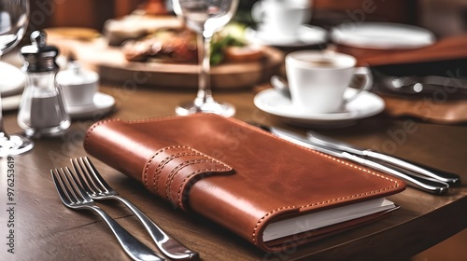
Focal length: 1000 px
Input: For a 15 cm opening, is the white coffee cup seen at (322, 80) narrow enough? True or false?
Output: True
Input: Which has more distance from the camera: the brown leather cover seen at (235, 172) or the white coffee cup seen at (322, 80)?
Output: The white coffee cup
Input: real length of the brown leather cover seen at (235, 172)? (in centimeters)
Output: About 24.9 cm
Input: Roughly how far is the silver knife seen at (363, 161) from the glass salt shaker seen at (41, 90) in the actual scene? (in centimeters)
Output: About 31.4 cm
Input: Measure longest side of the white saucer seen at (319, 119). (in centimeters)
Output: About 13.0 cm
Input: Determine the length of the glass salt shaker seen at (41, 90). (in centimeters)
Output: About 10.0 cm
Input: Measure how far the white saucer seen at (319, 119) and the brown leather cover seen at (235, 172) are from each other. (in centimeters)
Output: About 22.4 cm
